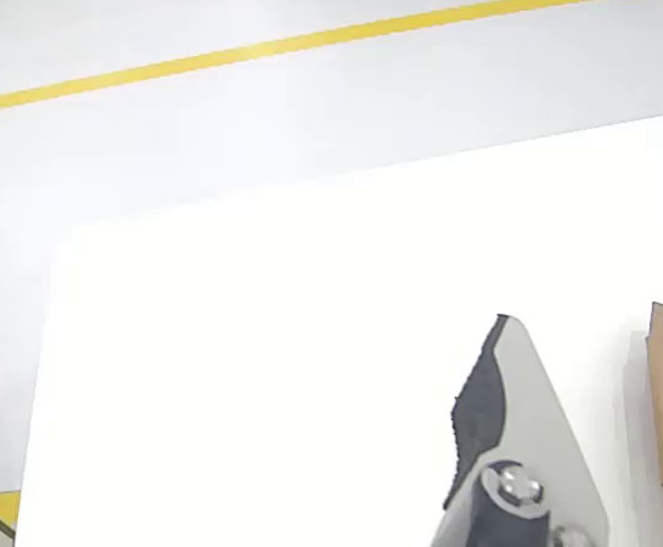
I want to know how far point (404, 328) is from point (260, 21). Measure in meters.
=> 1.93
How far away from the viewer does point (404, 328) sit, in meters?
=> 0.39
Tell me: point (260, 21) or point (579, 292), which is nearer the camera?
=> point (579, 292)
Work out how far point (299, 9) is from the camera's viewpoint. Measure in meters.
=> 2.11
Find the depth of point (88, 96). Measure in meters.
=> 1.80
Length of the straight line joining point (88, 96) and point (299, 9), in meters?
=> 0.82
How far into the scene is point (121, 523), counting from the camera, in meters?
=> 0.30
Can you tell how far point (49, 230) is from the camera, in meters?
=> 1.39
